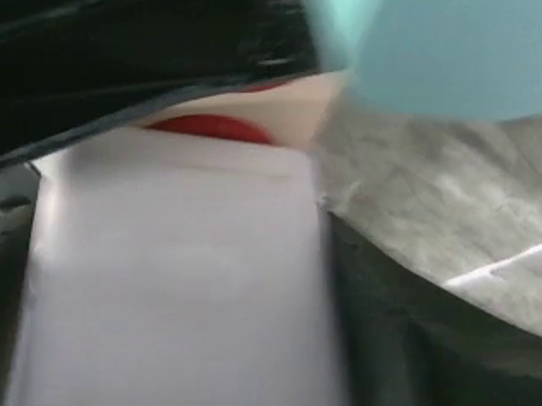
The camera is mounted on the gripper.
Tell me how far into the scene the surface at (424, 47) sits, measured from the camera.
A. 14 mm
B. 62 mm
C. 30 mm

B

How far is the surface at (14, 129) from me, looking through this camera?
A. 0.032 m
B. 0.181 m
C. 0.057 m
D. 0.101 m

D

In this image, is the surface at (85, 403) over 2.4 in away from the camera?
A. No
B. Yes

B

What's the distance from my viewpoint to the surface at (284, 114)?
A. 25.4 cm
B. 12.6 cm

B

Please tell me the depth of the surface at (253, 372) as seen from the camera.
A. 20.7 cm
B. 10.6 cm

B

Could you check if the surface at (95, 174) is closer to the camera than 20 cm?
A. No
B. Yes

B

